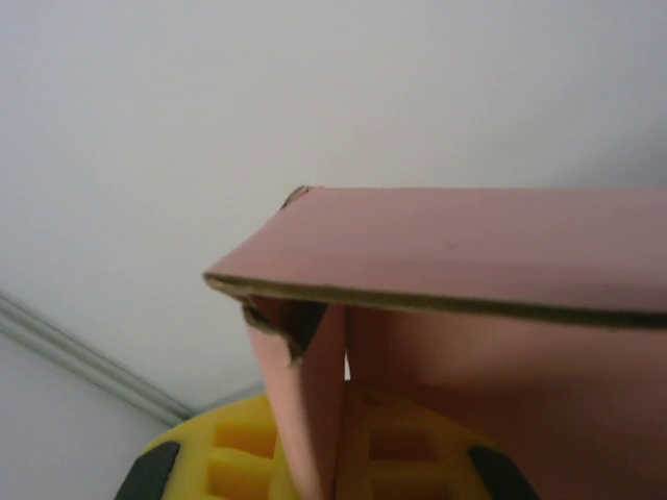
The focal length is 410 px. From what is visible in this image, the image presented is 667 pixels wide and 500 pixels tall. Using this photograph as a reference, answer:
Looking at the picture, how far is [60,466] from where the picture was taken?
52.8cm

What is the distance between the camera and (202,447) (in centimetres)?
6.3

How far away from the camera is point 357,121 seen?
342 mm

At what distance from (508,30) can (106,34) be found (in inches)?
11.95

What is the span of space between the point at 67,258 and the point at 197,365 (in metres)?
0.231

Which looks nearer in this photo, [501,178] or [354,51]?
[354,51]

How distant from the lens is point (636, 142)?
330 mm

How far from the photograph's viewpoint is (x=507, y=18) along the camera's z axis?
282 millimetres

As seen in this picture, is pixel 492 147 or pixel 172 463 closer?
pixel 172 463

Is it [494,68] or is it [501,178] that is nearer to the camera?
[494,68]

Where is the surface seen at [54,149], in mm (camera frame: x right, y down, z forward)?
(-265, -97, 389)

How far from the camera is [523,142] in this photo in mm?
339

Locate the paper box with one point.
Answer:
(469, 250)

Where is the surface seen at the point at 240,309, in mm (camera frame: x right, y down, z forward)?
(-113, 75, 512)

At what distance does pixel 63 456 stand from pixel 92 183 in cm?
37.9

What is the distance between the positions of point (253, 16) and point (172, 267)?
0.293 metres

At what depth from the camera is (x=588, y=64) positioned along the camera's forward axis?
0.296 meters

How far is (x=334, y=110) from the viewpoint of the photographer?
0.337 meters
